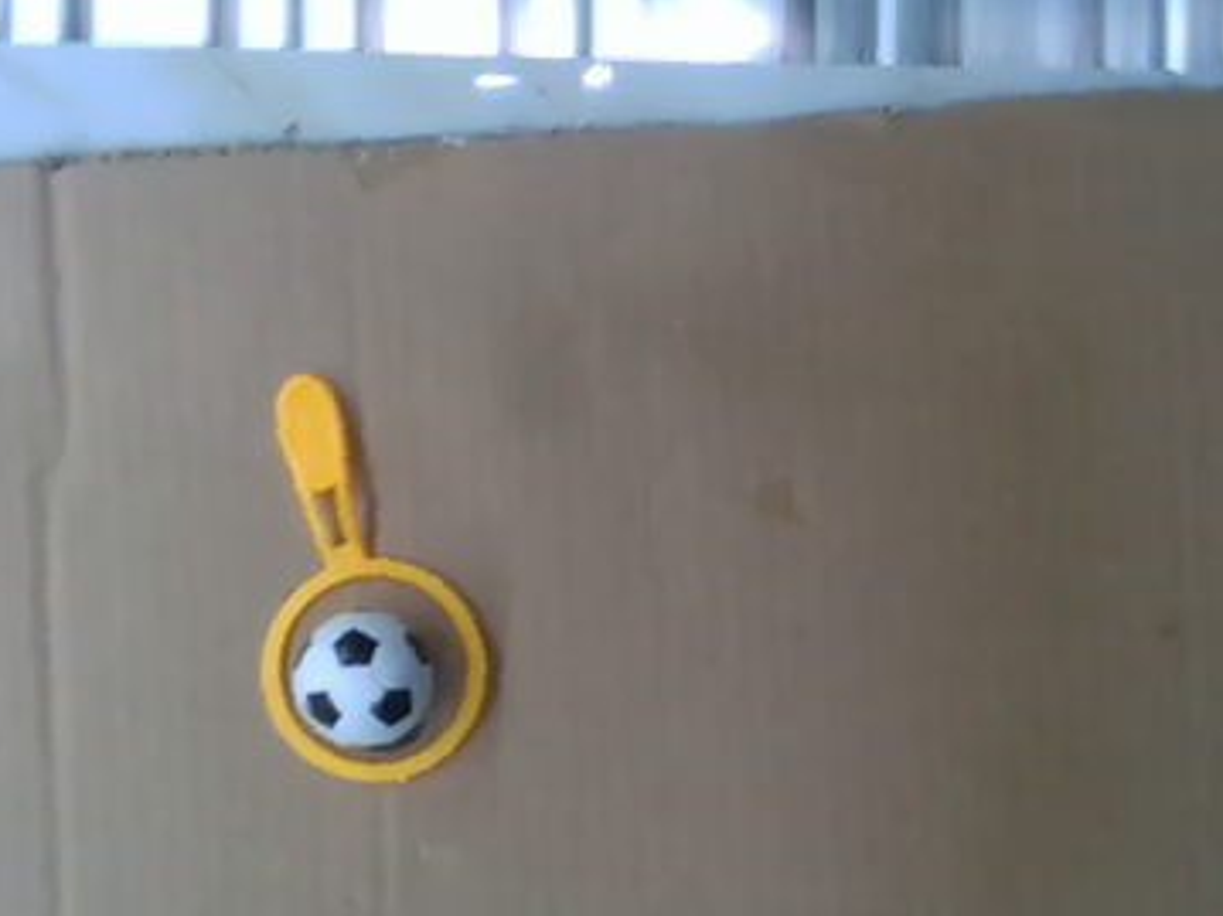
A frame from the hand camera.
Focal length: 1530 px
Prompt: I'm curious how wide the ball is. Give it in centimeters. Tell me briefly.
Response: The physical width of the ball comes out to 3.5 cm.

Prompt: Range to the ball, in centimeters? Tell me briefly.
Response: The ball is at a depth of 38.4 cm.

